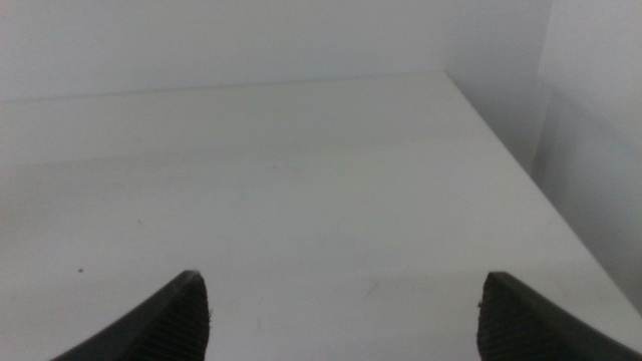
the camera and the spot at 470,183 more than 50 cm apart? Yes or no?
no
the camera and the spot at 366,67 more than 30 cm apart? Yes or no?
yes
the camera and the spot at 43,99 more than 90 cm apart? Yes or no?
no
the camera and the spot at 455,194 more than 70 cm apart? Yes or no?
no
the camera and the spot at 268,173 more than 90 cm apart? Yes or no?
no
